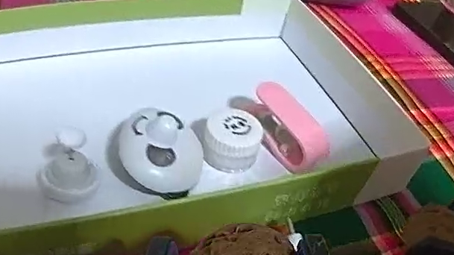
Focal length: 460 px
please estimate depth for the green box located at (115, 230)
153 mm

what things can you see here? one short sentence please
an open green and white box holding three white items and a pink one, on a bright striped cloth.

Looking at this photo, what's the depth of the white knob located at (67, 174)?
178 mm

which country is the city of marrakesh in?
morocco

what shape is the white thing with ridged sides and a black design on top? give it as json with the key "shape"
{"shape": "cylinder"}

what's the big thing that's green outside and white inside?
an open box

